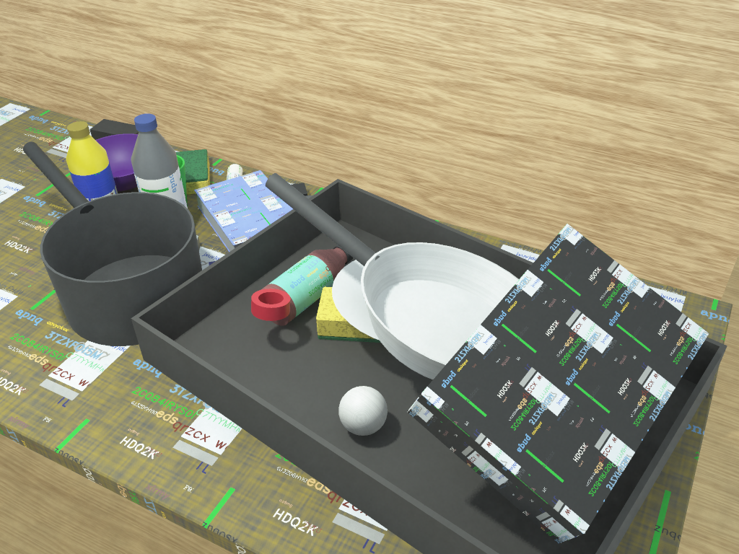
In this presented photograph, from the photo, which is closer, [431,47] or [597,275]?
[597,275]

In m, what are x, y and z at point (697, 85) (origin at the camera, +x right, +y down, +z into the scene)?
(0.545, -0.319, 1.244)

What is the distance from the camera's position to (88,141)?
1128 millimetres

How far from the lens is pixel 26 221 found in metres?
1.223

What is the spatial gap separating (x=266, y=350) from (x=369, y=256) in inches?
7.71

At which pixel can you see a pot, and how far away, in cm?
(114, 253), 112.4 cm

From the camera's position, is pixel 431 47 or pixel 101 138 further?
pixel 431 47

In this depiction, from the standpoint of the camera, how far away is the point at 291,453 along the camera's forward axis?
0.841m

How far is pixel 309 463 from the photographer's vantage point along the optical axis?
824 millimetres

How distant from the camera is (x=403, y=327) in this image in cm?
88.4

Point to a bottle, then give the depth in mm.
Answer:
(309, 279), 1017 mm

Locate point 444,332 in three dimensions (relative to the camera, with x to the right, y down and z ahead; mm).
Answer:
(91, 67, 898)

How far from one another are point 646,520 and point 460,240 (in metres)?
0.441

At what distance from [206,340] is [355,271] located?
221mm

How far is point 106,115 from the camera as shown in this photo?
2.002 m

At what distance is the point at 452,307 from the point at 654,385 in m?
0.270

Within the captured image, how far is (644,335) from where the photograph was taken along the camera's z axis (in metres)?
0.787

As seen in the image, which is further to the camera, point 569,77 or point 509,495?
point 569,77

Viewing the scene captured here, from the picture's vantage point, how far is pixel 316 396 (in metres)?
0.925
